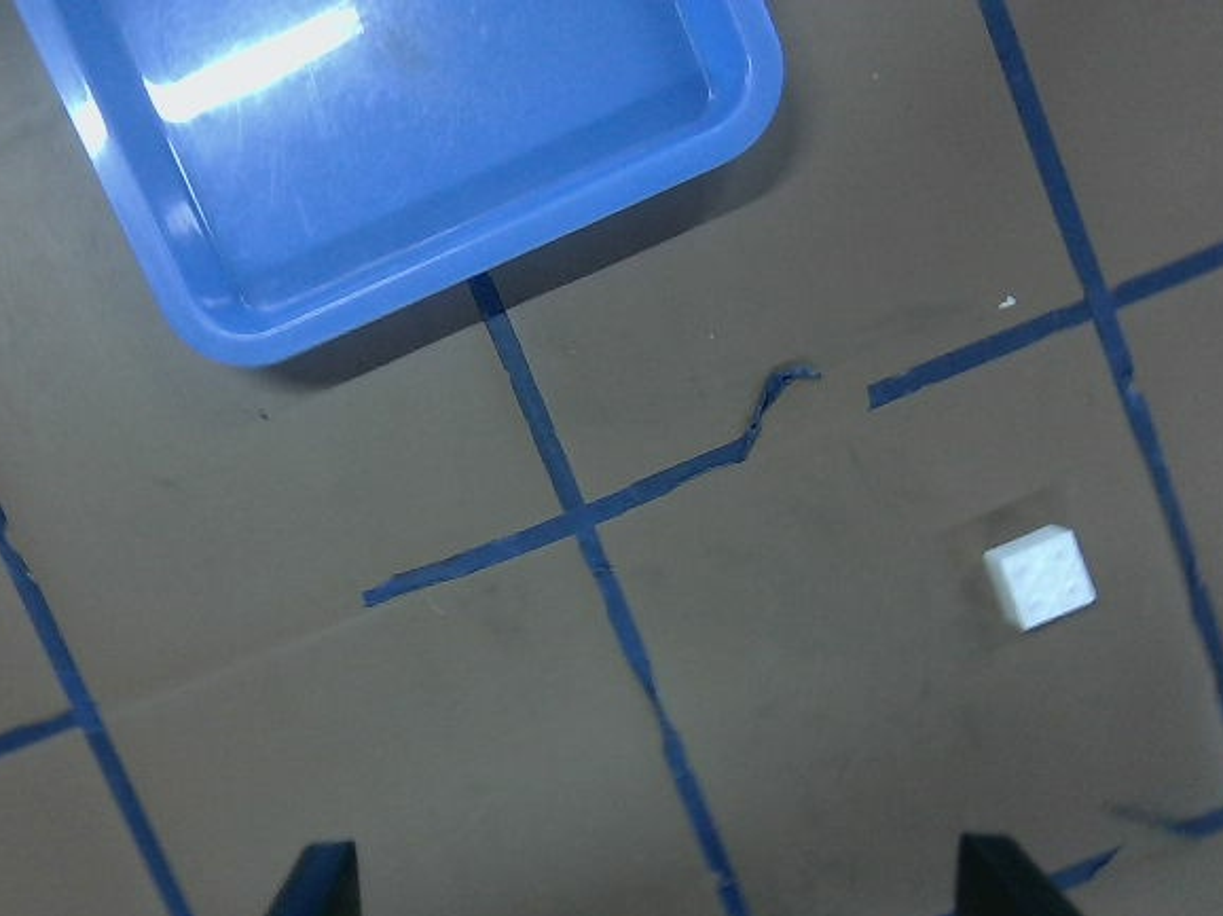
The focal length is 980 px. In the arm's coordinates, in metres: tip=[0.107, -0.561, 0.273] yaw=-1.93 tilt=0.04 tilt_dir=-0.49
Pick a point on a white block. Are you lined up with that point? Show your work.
White block: at (1037, 572)
Spot straight below the gripper: (605, 595)
Error right in the picture ≈ 0.179 m
Error up in the picture ≈ 0.010 m
Picture right, in the arm's axes = (cos(yaw), sin(yaw)) = (cos(-1.93), sin(-1.93)) = (-0.352, -0.936)
Picture up, in the arm's axes = (-sin(yaw), cos(yaw)) = (0.936, -0.352)
Move = error right × picture right + error up × picture up = 0.179 × (-0.352, -0.936) + 0.010 × (0.936, -0.352) = (-0.054, -0.171) m
Goal = tip + move = (0.107, -0.561) + (-0.054, -0.171) = (0.053, -0.732) m
Length of the move = √((-0.054)² + (-0.171)²) = 0.179 m
Lined up (within 0.02 m)? 0.179 ≥ 0.02, so no
